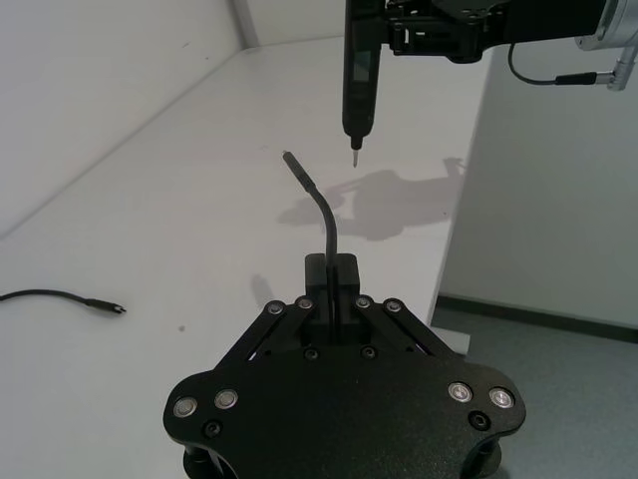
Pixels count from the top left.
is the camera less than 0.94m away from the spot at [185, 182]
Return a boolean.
true

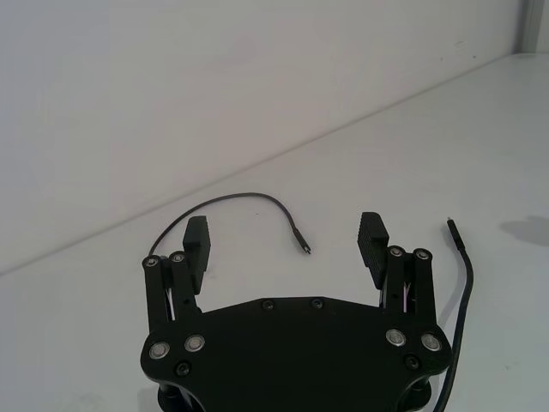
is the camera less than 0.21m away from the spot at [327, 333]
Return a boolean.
true

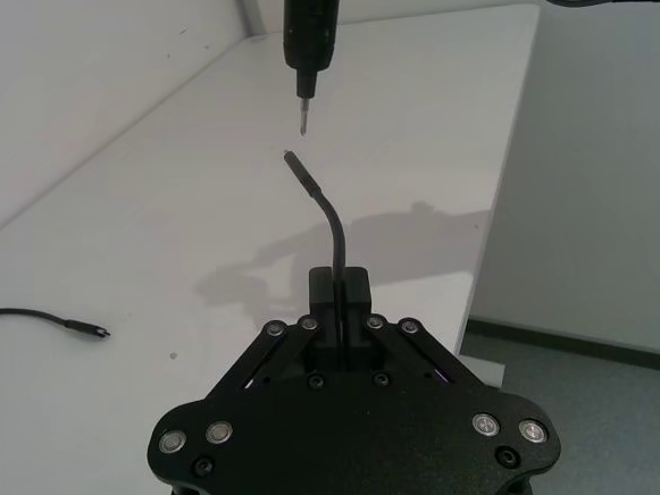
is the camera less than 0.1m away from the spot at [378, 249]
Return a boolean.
false

